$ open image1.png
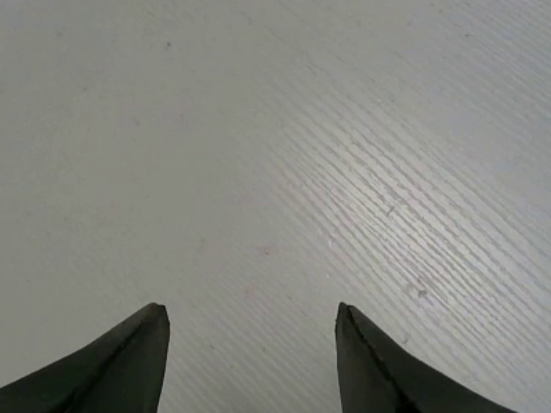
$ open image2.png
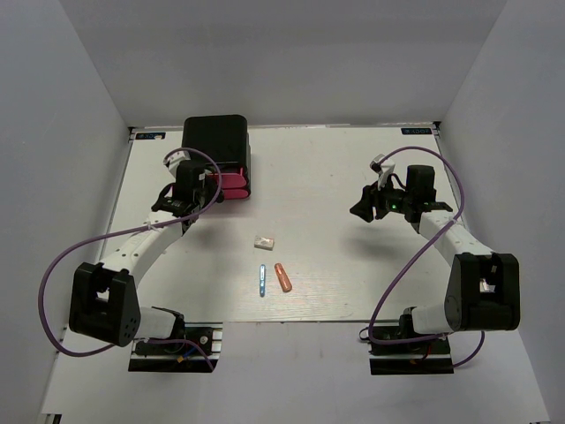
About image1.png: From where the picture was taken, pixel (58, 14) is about 0.328 meters away.
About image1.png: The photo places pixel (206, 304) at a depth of 0.264 meters.
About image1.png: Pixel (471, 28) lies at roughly 0.270 meters from the camera.
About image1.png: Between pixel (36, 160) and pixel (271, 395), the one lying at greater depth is pixel (36, 160).
